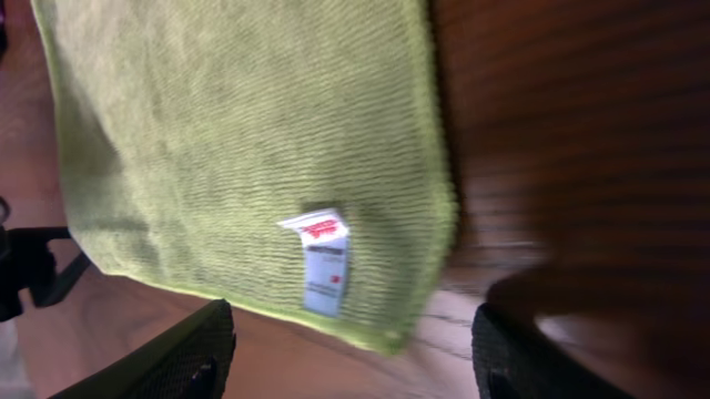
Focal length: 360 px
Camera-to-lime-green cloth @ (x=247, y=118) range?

around 13.9 cm

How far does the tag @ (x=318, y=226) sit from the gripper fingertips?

around 3.8 cm

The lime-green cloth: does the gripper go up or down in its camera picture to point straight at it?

up

